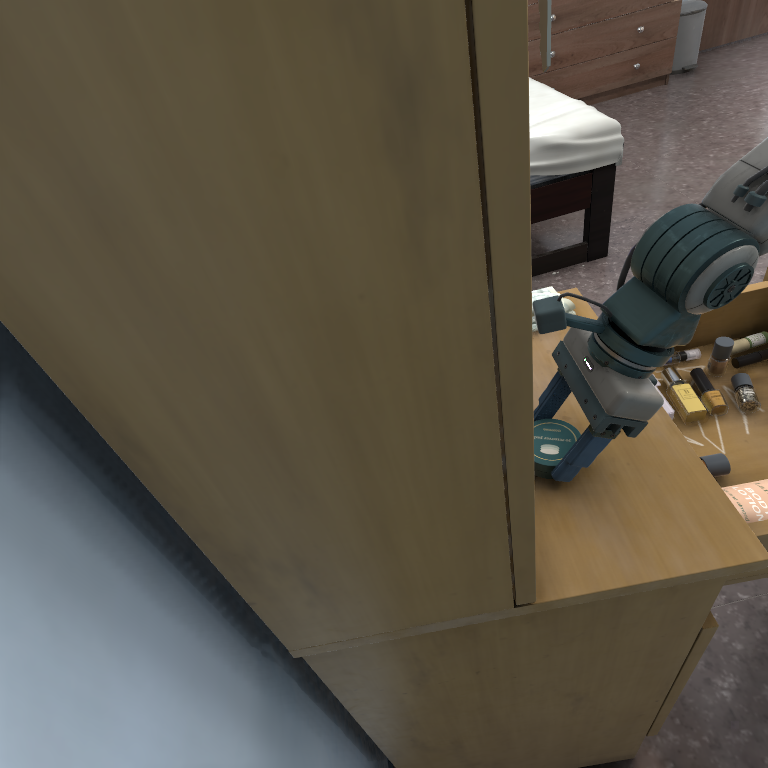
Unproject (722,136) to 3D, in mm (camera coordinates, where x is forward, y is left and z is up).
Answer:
(2716, -1786, 1306)

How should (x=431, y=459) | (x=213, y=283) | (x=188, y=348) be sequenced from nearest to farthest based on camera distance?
(x=213, y=283), (x=188, y=348), (x=431, y=459)

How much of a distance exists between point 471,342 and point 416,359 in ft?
0.093

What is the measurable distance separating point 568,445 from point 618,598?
0.496 ft

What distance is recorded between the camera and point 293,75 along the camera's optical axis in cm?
17.1

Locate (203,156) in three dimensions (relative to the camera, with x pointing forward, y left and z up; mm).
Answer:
(185, 65, 82)

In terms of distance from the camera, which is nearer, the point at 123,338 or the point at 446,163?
the point at 446,163

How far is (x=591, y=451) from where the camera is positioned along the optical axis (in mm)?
493

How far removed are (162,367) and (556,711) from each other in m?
0.739

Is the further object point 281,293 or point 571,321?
point 571,321

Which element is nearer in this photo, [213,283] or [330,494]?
[213,283]

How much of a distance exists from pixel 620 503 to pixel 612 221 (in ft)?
7.098

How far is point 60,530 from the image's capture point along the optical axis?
27.2 cm

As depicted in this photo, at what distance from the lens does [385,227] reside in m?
0.209

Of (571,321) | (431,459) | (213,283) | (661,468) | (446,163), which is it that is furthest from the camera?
(661,468)

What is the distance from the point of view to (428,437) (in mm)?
297

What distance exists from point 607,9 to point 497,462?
378.8cm

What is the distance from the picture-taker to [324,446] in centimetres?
29.3

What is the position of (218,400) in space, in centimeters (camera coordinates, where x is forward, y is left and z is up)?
(26.2, 8.4, -0.8)

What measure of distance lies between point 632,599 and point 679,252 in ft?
1.056

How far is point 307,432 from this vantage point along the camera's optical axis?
284mm

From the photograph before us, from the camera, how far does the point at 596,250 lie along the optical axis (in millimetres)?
2109

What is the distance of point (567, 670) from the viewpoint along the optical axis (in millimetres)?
605
